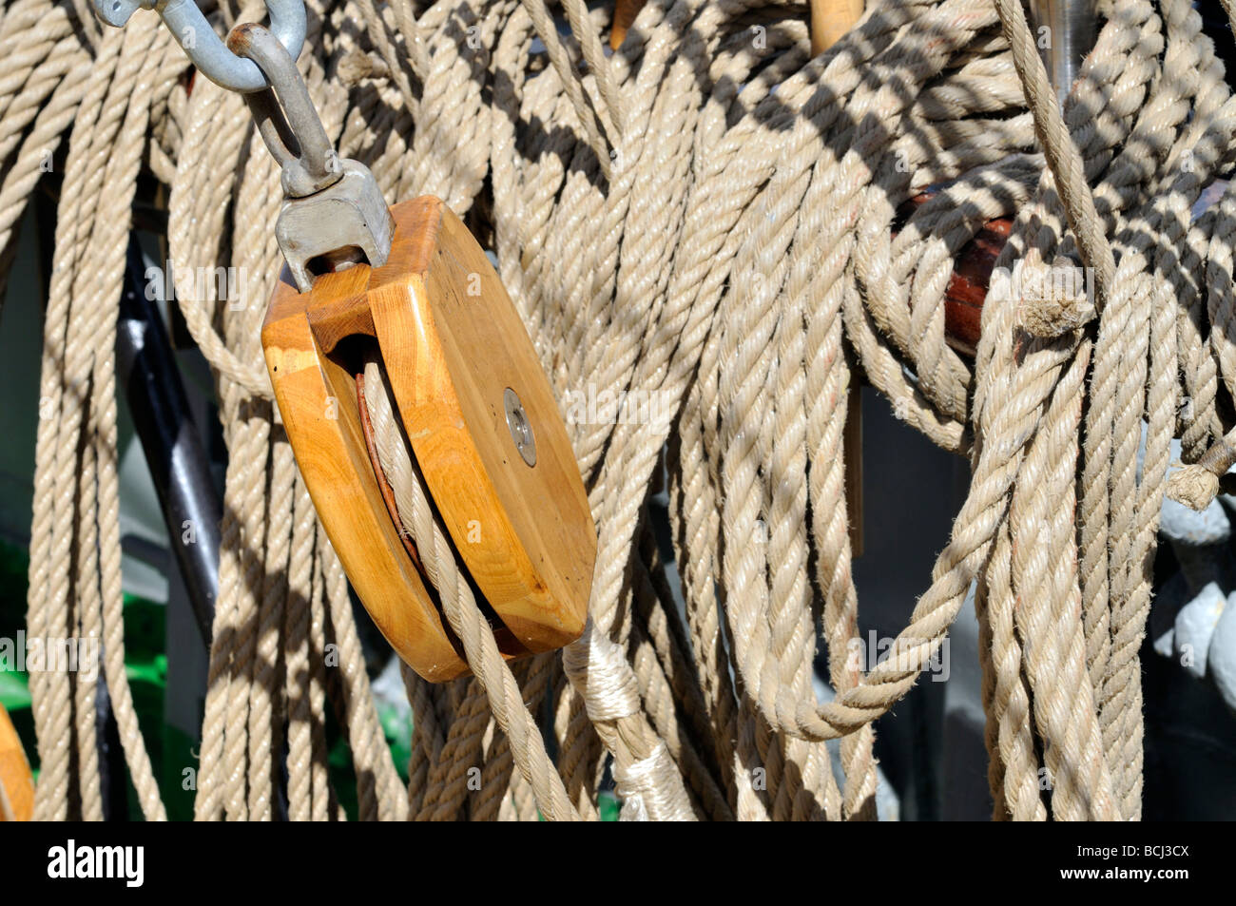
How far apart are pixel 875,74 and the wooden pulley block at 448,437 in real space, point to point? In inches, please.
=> 14.7
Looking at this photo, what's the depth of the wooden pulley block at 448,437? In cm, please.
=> 62.6
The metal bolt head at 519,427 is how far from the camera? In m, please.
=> 0.699
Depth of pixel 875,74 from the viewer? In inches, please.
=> 33.9
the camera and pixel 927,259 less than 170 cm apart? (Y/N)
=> Y.
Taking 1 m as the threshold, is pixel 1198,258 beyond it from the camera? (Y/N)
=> N.
